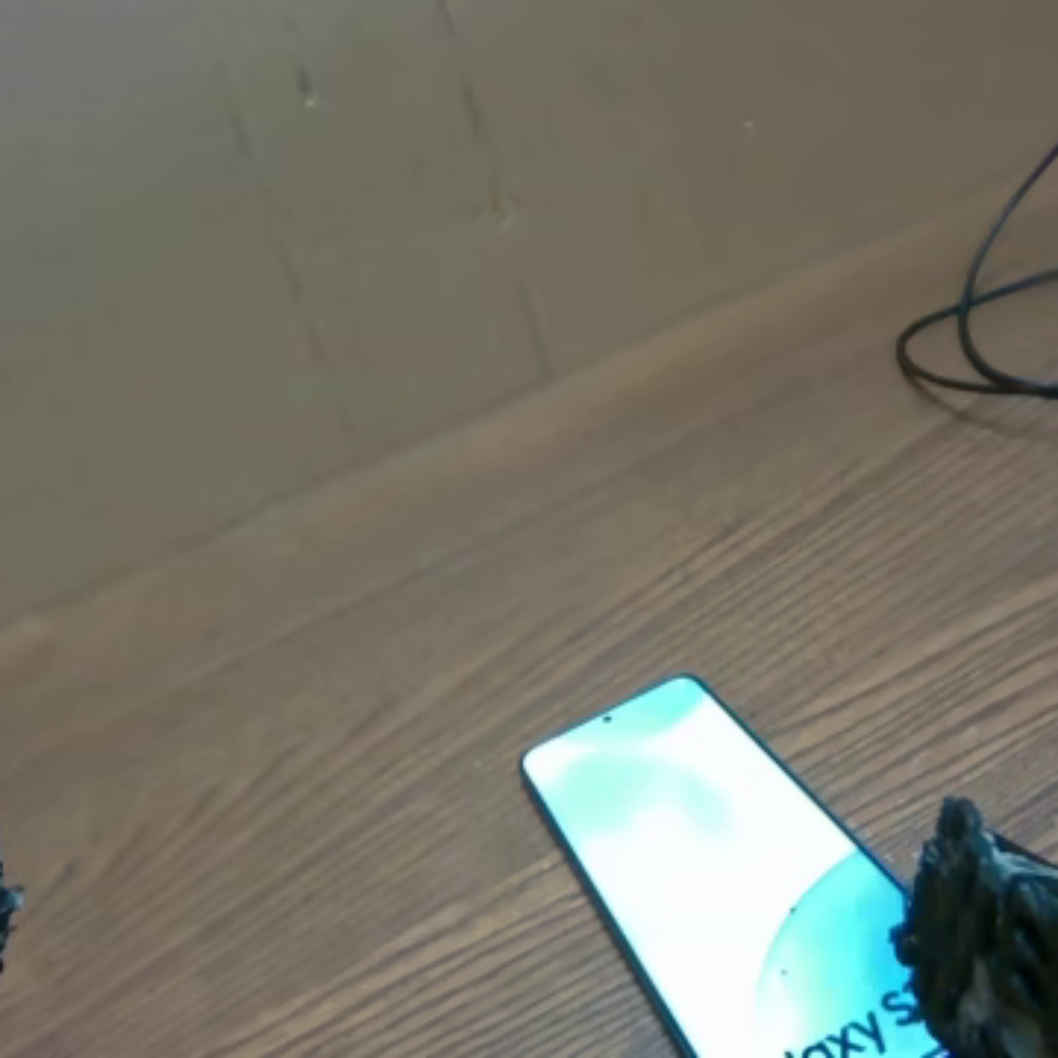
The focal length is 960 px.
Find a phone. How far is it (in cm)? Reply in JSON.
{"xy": [750, 900], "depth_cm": 27.3}
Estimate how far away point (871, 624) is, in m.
0.37
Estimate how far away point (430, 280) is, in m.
0.63
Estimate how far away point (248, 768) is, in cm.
40.5
